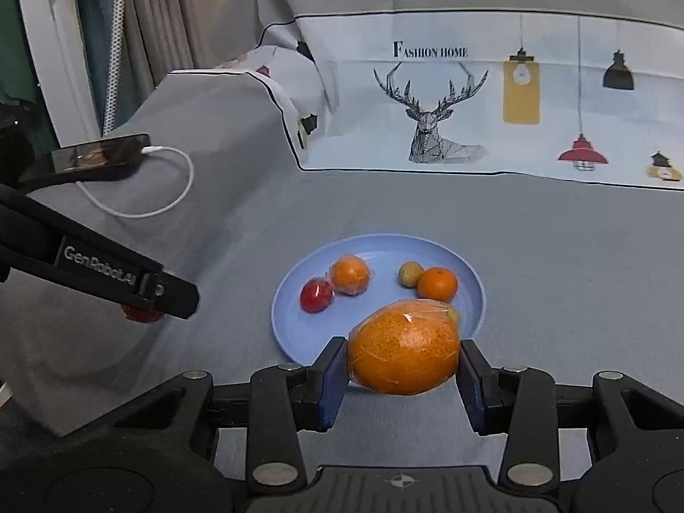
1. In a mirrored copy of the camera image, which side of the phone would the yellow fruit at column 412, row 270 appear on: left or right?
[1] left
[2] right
1
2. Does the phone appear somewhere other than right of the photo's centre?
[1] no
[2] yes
2
